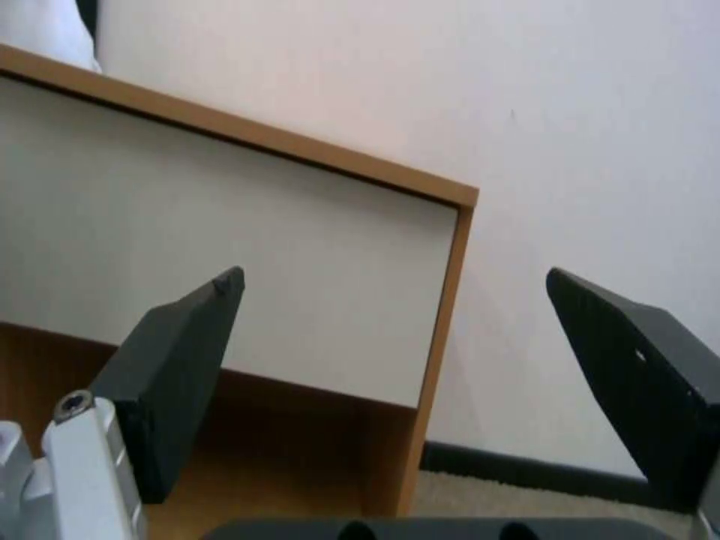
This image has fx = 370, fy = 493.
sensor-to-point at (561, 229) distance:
0.638 m
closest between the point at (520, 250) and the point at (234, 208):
The point at (234, 208)
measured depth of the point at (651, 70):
0.582 m
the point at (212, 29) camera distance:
0.568 m
